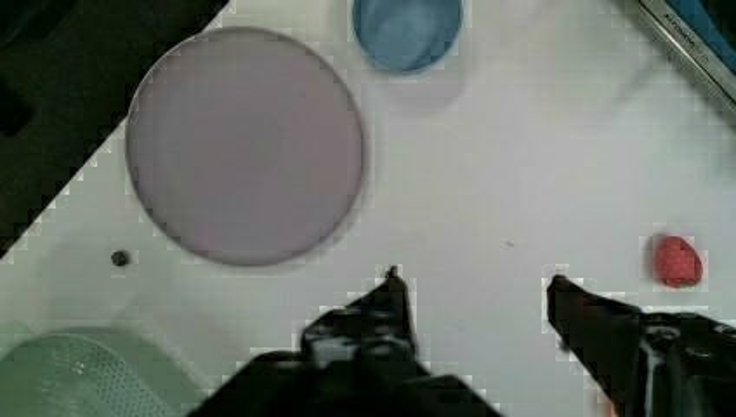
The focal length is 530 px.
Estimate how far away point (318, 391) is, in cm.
10.4
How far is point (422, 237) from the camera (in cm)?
54.7
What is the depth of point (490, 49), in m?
0.556
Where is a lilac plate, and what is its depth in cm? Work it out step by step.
Pixel: (242, 145)
Endpoints: (125, 145), (365, 145)
Size in the image = 365 − 125 = 240 px
Physical size ≈ 22.5 cm
Depth = focal length × physical size / size in the image = 530 × 22.5 / 240 = 49.7 cm
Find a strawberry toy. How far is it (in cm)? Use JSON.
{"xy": [677, 261], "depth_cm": 53.7}
